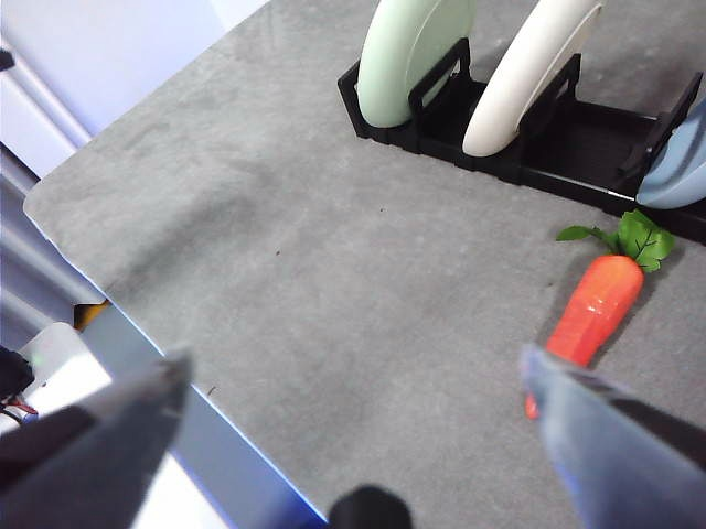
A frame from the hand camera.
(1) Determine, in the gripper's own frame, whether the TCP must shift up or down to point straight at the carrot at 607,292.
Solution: Move down.
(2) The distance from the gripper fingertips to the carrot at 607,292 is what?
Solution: I'd put it at 29.5 cm.
